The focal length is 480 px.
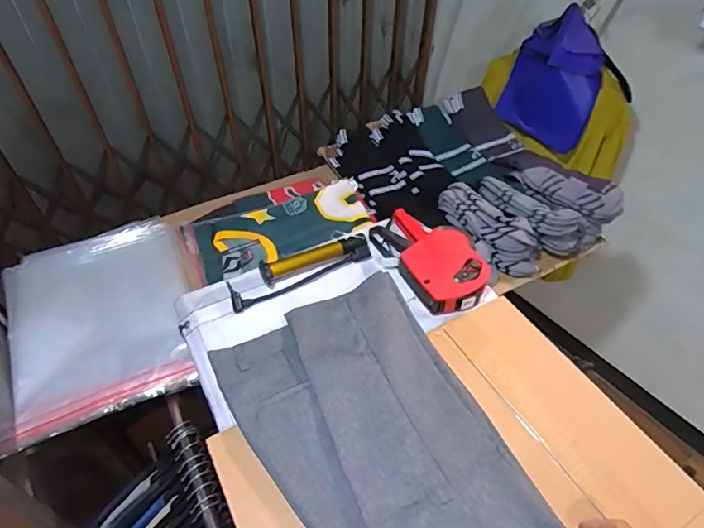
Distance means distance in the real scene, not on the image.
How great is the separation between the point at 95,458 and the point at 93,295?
0.464m

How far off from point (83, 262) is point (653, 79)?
5.218 feet

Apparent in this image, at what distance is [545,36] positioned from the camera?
4.045 ft

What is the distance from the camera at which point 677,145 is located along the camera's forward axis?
1420mm

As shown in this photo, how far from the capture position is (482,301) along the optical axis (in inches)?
31.18

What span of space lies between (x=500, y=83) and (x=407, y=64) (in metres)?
0.787

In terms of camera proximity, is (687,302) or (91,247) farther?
(687,302)

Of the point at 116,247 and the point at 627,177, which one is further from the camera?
the point at 627,177

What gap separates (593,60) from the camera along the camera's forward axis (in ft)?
4.042

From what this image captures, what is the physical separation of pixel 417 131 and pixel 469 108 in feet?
0.458

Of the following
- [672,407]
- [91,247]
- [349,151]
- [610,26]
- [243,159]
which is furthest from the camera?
[243,159]

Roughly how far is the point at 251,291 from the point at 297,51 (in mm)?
1394

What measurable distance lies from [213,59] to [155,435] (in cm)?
140.4

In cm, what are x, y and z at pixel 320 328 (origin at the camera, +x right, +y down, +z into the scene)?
(-4.9, 9.8, 72.2)

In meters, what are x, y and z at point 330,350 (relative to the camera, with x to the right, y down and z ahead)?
(-0.032, 0.126, 0.690)

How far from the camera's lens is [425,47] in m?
2.084

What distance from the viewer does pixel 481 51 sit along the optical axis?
1.801 m

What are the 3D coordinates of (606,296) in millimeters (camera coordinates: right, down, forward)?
(842, 109, 1634)

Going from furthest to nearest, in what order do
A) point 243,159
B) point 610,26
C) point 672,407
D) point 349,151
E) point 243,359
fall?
point 243,159 > point 672,407 > point 610,26 > point 349,151 > point 243,359

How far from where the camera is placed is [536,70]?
4.321 feet

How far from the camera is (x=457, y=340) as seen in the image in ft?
2.391

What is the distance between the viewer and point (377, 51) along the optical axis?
2.026 metres

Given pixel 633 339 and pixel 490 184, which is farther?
pixel 633 339
